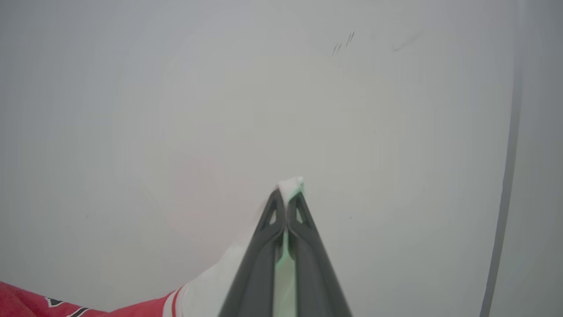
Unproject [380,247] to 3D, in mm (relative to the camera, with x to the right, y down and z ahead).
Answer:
(174, 157, 374)

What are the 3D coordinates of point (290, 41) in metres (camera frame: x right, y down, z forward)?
(0.016, -0.194, 0.362)

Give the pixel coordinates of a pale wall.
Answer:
(176, 110)

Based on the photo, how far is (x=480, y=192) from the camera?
0.34 meters

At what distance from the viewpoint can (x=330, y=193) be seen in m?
0.38

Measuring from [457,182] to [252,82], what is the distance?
38.4 centimetres

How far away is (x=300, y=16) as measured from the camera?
363 millimetres

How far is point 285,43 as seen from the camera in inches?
14.29

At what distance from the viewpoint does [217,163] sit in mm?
426

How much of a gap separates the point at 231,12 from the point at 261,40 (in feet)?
0.26

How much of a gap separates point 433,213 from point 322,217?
0.606 ft

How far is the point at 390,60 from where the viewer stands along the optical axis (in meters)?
0.35

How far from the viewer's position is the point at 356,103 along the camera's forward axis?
35.5 cm

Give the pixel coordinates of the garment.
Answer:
[198,290]

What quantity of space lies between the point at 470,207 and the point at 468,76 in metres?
0.21

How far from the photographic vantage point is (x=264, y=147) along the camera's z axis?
40.0 cm
